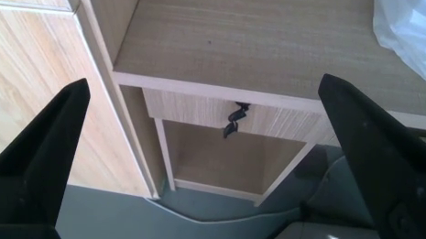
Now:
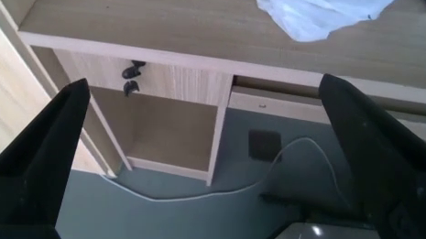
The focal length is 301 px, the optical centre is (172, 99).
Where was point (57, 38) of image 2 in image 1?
[158, 79]
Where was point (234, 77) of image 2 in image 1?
hidden
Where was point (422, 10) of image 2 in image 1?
out of view
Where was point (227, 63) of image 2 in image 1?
hidden
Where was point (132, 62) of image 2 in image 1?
[237, 104]
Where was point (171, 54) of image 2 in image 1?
[293, 100]
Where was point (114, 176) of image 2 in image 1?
[158, 197]
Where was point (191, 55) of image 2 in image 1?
[317, 101]
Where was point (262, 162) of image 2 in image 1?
[310, 181]
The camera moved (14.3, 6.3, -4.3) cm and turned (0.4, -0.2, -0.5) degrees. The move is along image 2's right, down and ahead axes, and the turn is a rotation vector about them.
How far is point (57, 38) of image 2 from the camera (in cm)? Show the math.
Same point in image 1: (158, 79)
Lens distortion: small
Corrected for the turn = (158, 79) rotated by (-0.4, 0.2, 0.5) degrees = (159, 81)
Shift in x = 159 - 57 = 102 px
Pixels from centre = 159 - 172 = -13 px
Depth = (focal length × move right - pixels from centre × move ahead) / shift = (301 × 14.3 - (-13) × (-4.3)) / 102 = (4304.3 - 55.9) / 102 = 4248.4 / 102 = 41.7 cm
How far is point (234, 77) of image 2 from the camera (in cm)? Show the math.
Same point in image 1: hidden, so can't triangulate
Estimated depth ≈ 45.5 cm
